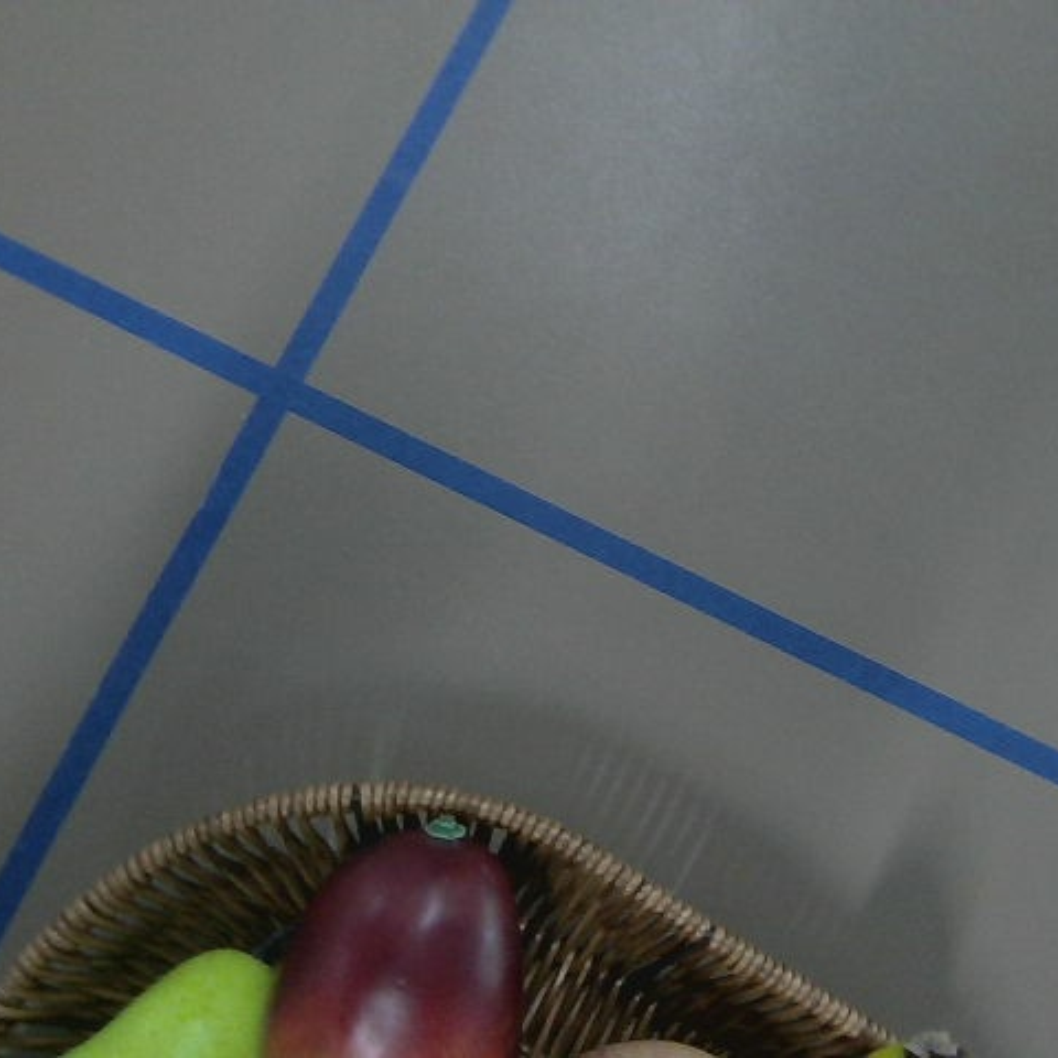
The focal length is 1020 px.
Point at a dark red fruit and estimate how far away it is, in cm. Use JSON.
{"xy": [402, 968], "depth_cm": 24.8}
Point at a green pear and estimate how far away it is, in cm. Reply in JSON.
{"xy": [206, 1012], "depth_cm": 26.5}
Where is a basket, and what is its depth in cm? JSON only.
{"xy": [627, 964], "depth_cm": 29.9}
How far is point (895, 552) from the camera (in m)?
0.331
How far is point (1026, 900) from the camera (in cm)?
32.5
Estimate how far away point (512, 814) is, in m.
0.274
